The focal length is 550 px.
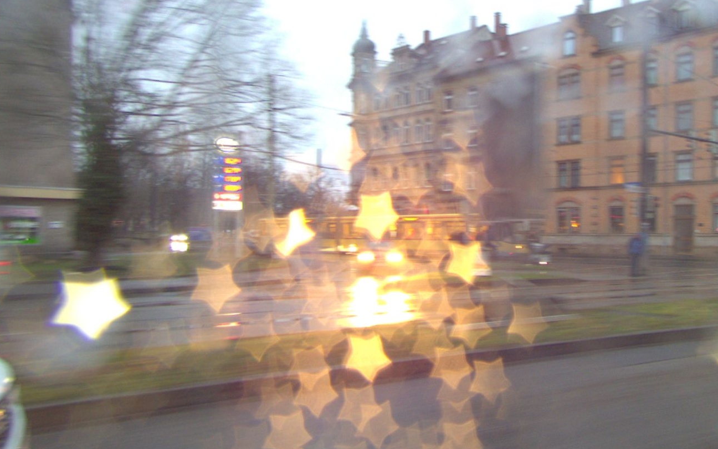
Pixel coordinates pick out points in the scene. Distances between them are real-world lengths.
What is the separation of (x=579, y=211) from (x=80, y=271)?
34.8 meters

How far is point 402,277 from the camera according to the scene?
57.0 feet

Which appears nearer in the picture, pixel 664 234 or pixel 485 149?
pixel 485 149

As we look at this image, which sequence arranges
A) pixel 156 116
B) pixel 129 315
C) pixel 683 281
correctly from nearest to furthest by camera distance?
pixel 683 281 → pixel 129 315 → pixel 156 116

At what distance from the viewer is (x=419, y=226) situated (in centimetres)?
3875

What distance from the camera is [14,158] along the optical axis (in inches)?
1437

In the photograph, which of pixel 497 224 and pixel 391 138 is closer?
pixel 497 224

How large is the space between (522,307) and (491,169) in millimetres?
2016

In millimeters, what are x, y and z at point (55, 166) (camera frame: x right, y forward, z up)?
(-19701, 37869, 3679)

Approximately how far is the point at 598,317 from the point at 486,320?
176 cm

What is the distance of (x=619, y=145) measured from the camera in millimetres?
39269

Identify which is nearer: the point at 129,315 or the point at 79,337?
the point at 129,315

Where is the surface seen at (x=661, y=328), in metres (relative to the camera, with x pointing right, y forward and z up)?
(4.18, 7.16, -1.38)

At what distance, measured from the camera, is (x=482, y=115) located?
8.14 m

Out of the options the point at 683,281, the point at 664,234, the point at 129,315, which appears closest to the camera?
the point at 683,281

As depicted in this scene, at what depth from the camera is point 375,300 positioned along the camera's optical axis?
24563mm

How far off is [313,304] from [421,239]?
2769cm

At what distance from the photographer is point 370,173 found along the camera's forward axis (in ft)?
190

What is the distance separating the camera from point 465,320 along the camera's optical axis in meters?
7.02

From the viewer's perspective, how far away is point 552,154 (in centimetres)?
4304

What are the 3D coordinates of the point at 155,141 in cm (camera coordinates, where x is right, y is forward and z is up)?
(-823, 2331, 328)

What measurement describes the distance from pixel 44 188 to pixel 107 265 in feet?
67.0

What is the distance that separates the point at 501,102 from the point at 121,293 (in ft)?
57.0
